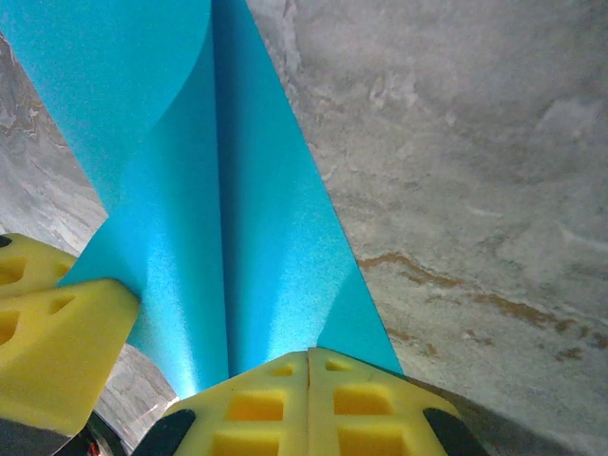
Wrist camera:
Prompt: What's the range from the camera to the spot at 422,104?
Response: 53 millimeters

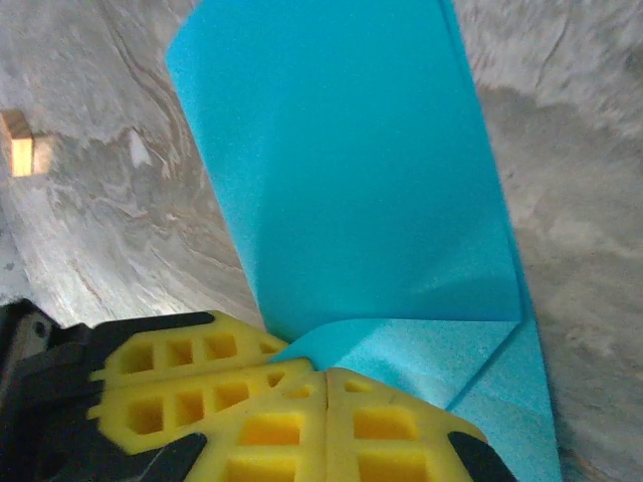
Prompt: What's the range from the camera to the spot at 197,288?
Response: 186 millimeters

